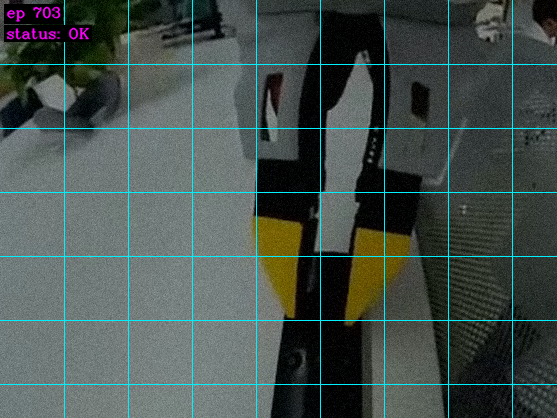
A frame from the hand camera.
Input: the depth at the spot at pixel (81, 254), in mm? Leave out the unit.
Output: 229
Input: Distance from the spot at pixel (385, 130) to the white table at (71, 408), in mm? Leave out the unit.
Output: 203
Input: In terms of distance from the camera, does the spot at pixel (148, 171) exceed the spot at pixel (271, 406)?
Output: yes
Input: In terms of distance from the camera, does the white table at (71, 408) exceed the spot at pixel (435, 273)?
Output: no
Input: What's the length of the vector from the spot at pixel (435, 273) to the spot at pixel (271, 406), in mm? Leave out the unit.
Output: 135
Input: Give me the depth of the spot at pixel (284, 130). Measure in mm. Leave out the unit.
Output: 119
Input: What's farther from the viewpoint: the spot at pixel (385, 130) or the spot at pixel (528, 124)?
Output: spot at pixel (528, 124)
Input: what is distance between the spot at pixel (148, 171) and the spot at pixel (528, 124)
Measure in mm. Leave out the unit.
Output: 330
